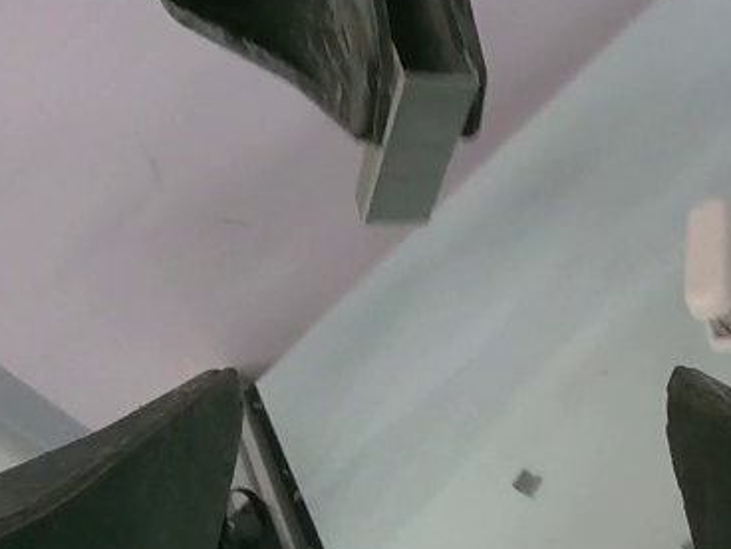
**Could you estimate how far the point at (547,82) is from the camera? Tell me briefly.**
Roughly 82.4 cm from the viewpoint.

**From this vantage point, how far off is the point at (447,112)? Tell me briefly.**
Depth: 12.8 cm.

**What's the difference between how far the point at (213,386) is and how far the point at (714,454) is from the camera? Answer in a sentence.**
The gap is 2.2 cm.

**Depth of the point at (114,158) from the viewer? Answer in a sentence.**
I'd say 73.2 cm.

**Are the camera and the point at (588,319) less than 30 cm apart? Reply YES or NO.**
NO

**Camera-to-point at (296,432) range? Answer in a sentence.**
Its depth is about 72.7 cm.

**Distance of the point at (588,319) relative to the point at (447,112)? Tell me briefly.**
Straight line: 46.4 cm.

